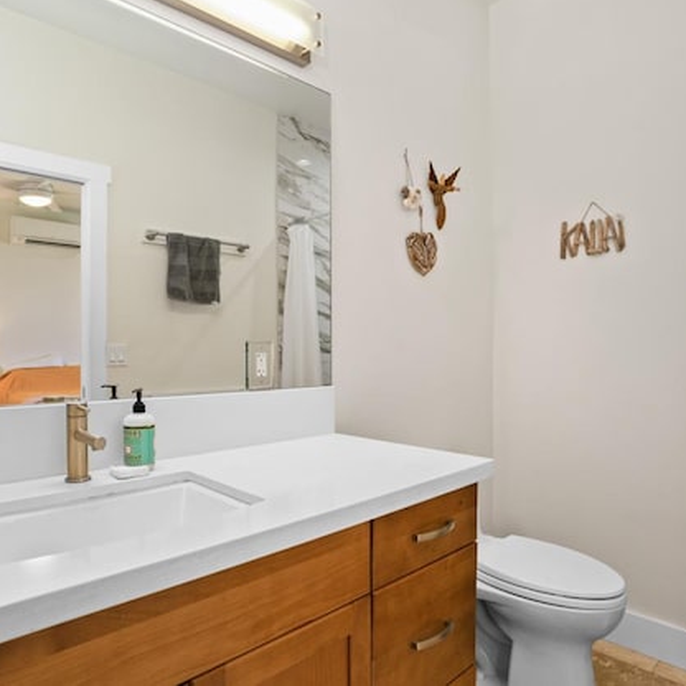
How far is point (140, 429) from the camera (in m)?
1.150
